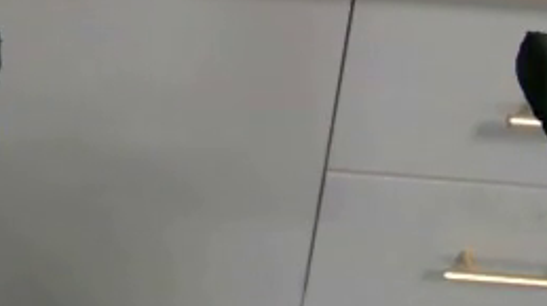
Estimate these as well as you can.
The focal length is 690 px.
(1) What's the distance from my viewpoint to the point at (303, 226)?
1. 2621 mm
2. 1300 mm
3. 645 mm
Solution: 3
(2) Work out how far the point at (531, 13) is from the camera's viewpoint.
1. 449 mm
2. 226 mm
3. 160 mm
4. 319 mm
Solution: 1
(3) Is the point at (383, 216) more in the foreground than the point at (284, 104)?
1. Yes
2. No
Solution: 2
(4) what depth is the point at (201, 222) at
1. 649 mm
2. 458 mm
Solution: 1
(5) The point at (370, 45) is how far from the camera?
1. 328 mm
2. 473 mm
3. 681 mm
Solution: 2
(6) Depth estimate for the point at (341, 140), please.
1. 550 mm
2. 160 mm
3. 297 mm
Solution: 1
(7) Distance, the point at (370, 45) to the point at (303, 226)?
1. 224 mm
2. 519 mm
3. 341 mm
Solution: 1
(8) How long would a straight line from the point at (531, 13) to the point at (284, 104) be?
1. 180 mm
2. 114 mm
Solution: 1
